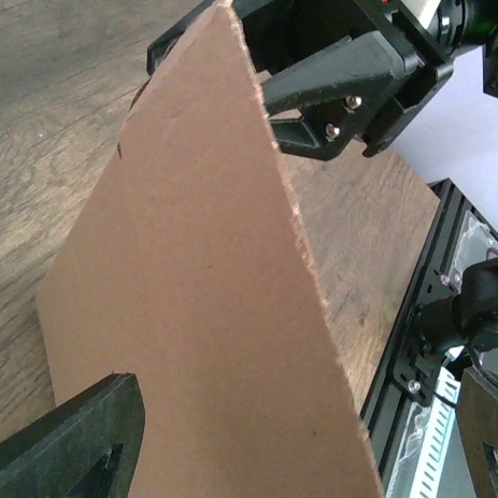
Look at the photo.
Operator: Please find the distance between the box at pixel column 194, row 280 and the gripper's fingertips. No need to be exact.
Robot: about 42 mm
